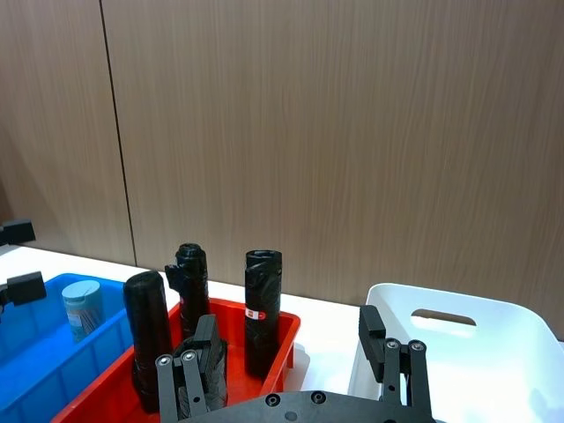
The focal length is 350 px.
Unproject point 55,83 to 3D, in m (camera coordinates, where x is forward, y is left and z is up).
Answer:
(0.652, 0.427, 0.244)

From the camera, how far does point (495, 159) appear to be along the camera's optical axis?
1.555ft

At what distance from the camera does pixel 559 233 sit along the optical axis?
47.9cm

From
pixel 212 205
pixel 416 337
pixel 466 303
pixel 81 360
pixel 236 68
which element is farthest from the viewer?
pixel 212 205

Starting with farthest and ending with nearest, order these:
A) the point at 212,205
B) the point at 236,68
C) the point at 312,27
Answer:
the point at 212,205 → the point at 236,68 → the point at 312,27

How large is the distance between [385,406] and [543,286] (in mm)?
541

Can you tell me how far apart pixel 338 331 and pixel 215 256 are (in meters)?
0.273

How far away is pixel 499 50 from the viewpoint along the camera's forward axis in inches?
17.00

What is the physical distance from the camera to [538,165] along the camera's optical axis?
1.508 ft

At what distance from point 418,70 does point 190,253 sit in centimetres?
39.1

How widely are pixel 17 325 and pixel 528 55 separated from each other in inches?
30.34

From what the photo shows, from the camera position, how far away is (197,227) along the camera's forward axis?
2.185 ft

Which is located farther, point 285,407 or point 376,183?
point 376,183

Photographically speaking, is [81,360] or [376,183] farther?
[376,183]

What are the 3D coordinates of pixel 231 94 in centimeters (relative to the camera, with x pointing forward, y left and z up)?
(56.6, 8.0, 19.2)

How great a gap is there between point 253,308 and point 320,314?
8.06 inches

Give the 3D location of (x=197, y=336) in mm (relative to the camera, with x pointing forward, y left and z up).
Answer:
(146, 35, -52)

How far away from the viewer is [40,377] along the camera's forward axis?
356 millimetres

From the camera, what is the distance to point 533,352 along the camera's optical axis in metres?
0.392

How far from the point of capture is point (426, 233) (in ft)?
1.772

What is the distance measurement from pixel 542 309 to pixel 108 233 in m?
0.798

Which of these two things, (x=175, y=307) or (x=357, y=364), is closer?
(x=357, y=364)

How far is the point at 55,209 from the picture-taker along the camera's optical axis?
29.68 inches
